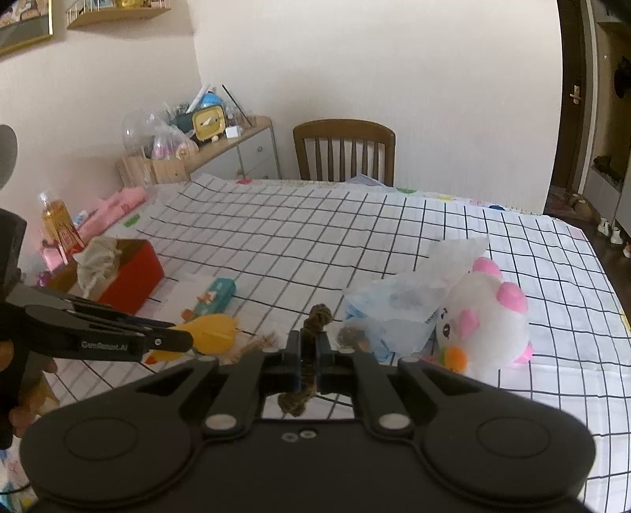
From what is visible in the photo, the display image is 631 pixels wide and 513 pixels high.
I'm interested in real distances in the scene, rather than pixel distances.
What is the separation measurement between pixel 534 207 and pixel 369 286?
4.005 feet

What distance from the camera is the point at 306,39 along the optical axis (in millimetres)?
938

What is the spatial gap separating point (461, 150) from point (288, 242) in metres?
0.985

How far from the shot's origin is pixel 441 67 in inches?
33.48

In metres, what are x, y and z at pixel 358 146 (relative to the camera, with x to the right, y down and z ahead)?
(0.199, -0.504, 1.132)

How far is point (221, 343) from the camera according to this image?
0.268 m

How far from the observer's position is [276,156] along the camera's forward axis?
1328mm

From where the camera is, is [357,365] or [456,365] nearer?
[357,365]

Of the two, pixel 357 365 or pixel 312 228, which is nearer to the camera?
pixel 357 365

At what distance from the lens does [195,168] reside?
830 millimetres

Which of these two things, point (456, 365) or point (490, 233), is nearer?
point (456, 365)

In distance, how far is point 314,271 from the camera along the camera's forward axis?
40.0cm

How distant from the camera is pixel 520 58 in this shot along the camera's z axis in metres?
0.683

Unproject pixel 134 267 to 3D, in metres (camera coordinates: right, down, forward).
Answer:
(-0.253, -0.002, 0.370)

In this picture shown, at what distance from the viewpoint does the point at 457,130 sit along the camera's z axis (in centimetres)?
99.1

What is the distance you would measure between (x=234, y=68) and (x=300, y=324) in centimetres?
130.1

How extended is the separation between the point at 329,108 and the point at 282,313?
107.4cm

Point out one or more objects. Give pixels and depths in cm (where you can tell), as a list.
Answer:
- plush toy (489, 319): 20.1 cm
- brown hair tie (311, 335)
